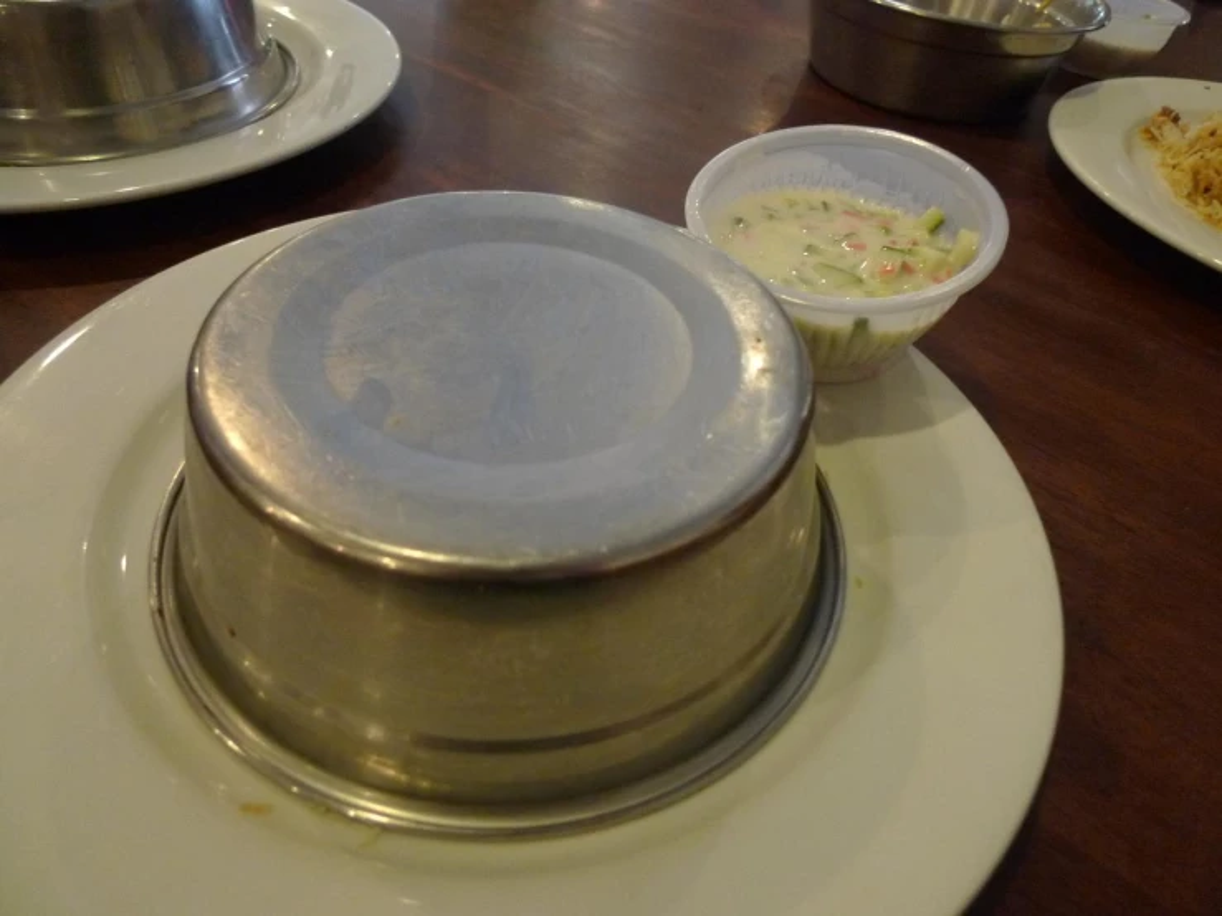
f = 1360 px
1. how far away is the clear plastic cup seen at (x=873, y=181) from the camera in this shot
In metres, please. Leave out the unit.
0.413
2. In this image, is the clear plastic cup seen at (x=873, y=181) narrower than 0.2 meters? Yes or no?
Yes
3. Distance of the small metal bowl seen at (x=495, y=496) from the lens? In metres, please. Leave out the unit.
0.247
